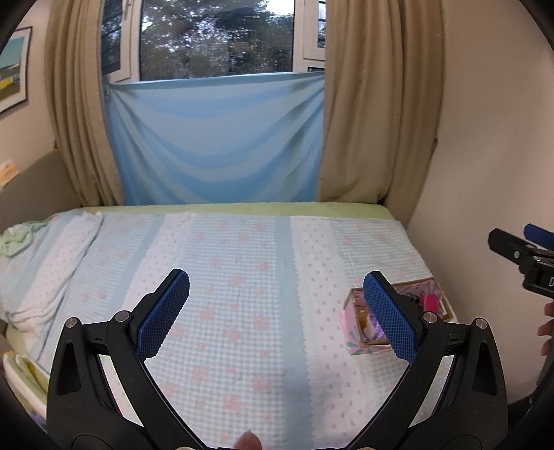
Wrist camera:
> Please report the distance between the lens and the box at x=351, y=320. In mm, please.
Roughly 462 mm.
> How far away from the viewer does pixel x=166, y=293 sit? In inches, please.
That's 3.2 in.
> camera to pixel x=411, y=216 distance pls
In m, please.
Estimated at 0.948 m.
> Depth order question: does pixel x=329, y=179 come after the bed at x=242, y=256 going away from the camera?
Yes
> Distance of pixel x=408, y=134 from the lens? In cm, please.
Approximately 74.6 cm.
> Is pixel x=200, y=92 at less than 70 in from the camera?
Yes
